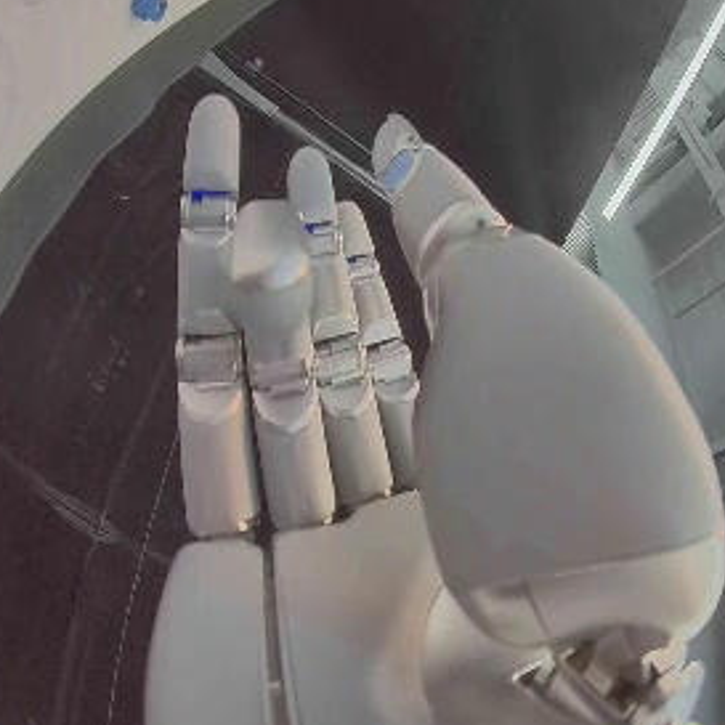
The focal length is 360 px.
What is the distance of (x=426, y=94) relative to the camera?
98.7 centimetres

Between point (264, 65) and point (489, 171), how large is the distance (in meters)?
0.81

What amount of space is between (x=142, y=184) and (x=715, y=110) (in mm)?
4099

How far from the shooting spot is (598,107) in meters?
0.97

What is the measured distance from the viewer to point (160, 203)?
69.5 centimetres

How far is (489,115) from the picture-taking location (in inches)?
40.16

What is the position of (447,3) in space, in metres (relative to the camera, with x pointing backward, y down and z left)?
(-0.819, -0.850, -0.209)

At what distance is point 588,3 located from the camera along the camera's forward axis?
766 millimetres

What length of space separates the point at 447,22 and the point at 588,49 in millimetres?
533

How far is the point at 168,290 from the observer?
2.502ft

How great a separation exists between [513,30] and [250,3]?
0.92 metres

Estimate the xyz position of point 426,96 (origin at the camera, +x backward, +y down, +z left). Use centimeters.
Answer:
(-99.3, -67.2, -17.8)

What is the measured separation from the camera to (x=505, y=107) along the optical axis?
1001mm

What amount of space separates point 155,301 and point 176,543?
39.5 cm

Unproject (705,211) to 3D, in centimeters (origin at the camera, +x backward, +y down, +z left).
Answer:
(-175.2, -83.1, -256.3)

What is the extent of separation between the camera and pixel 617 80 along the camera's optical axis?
0.90m

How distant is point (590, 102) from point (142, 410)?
5.049ft

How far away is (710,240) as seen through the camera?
5.665 feet
